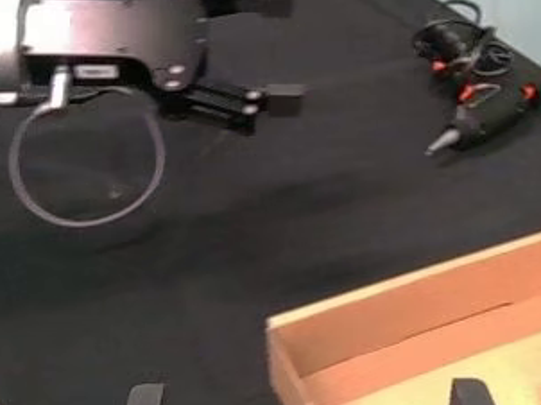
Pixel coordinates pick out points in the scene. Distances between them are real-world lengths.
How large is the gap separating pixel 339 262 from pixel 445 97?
0.650 feet

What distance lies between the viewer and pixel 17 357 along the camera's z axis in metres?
0.351

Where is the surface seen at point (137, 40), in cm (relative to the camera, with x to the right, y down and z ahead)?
(-7.0, -8.6, 36.7)

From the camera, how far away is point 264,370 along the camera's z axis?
0.342m

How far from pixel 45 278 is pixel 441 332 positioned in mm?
214

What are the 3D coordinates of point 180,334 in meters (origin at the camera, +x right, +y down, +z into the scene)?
(-0.046, 0.066, 0.361)

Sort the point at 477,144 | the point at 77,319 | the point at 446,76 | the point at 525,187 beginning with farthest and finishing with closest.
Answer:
the point at 446,76 → the point at 477,144 → the point at 525,187 → the point at 77,319

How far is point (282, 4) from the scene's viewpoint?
0.407m

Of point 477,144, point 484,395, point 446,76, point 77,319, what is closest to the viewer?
point 484,395

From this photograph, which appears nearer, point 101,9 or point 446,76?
point 101,9

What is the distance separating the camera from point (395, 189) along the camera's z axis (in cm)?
44.9

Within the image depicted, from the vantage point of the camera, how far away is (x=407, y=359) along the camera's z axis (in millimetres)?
344

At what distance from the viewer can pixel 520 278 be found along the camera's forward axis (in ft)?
1.187

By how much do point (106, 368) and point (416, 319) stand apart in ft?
0.498

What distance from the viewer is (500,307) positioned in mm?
368

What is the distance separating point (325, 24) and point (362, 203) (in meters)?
0.260

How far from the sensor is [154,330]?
362 millimetres

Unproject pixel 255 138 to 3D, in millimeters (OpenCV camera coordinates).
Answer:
(-11, -45, 498)

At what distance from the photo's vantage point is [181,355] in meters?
0.350

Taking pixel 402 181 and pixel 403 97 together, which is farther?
pixel 403 97

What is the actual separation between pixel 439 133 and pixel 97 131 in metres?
0.244

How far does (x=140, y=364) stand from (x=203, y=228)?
103mm

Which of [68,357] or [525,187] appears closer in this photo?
[68,357]
